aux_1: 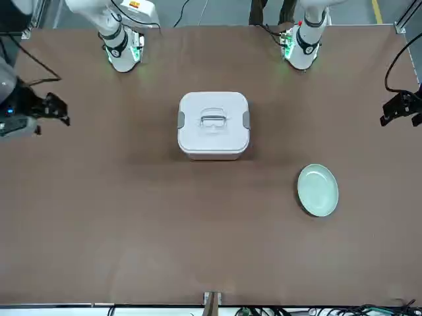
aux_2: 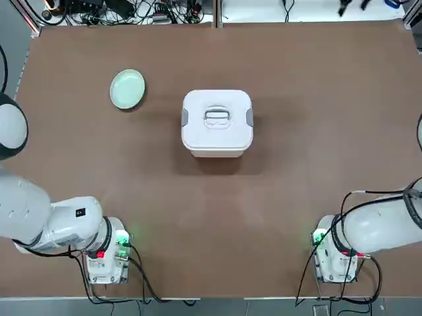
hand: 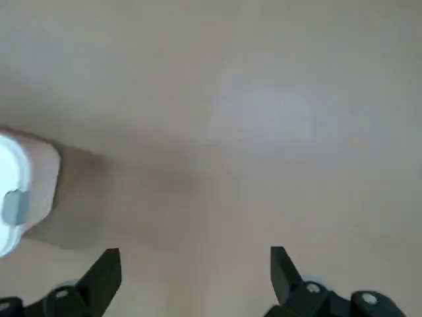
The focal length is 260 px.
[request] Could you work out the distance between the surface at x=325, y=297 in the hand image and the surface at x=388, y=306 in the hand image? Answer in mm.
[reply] 19 mm
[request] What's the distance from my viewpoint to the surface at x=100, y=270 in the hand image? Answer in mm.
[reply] 118 mm
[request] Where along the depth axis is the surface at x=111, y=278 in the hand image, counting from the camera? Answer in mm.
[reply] 129 mm
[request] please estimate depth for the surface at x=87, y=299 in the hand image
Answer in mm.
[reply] 106 mm
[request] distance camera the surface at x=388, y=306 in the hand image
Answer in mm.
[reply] 85 mm
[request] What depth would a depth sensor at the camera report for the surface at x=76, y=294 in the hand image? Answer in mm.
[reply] 97 mm
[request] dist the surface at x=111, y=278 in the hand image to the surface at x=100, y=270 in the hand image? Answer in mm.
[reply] 15 mm
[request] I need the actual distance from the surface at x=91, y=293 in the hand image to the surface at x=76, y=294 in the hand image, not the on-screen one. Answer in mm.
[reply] 12 mm
